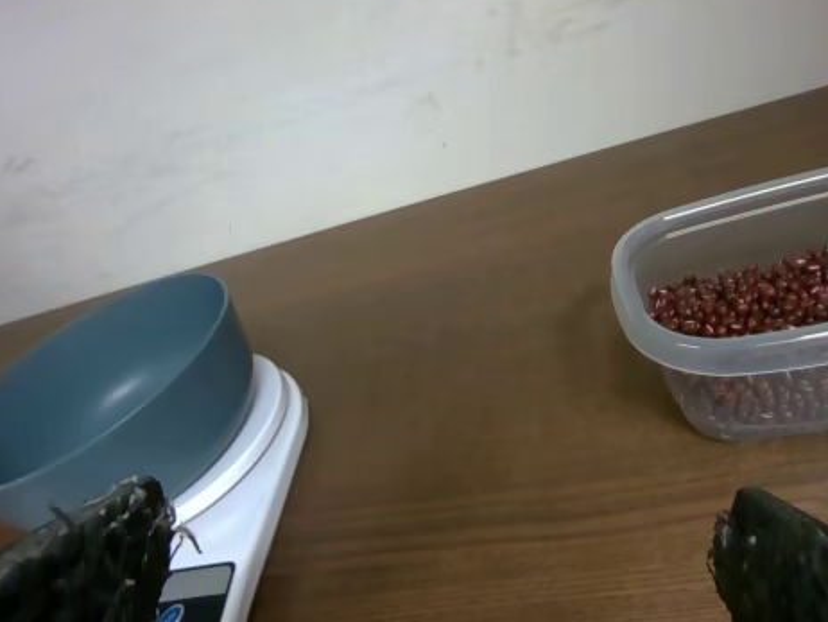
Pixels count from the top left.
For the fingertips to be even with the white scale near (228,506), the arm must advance 6.3 inches.
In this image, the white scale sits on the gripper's left.
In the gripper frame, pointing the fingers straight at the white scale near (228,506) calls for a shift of 4.7 inches left and 6.2 inches down.
